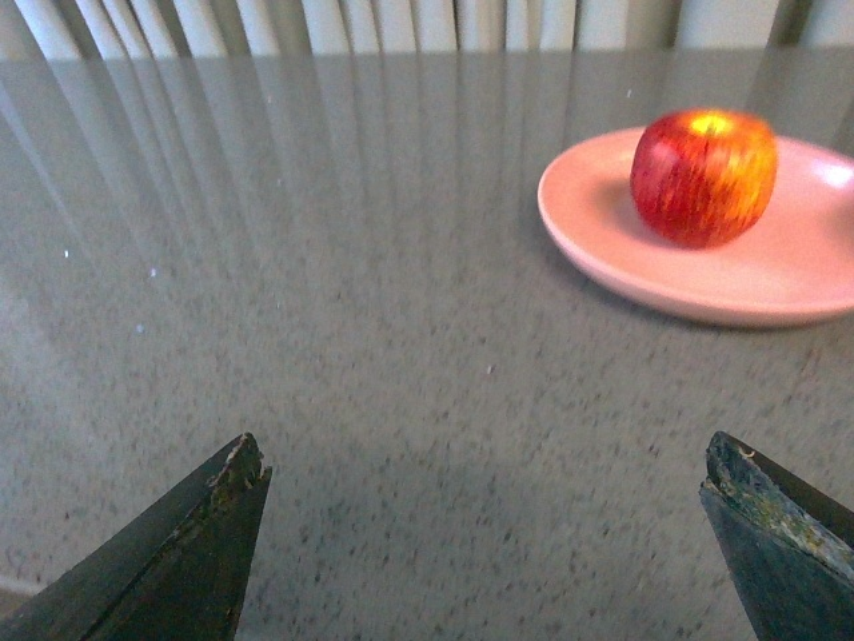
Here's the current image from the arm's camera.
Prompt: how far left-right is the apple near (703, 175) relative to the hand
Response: right 129 millimeters

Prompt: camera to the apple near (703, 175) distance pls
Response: approx. 262 millimeters

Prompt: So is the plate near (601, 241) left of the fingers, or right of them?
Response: right

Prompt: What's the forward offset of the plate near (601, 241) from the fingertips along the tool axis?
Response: approx. 218 millimeters

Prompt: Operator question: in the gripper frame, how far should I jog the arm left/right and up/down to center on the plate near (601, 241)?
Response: right 94 millimeters, down 42 millimeters

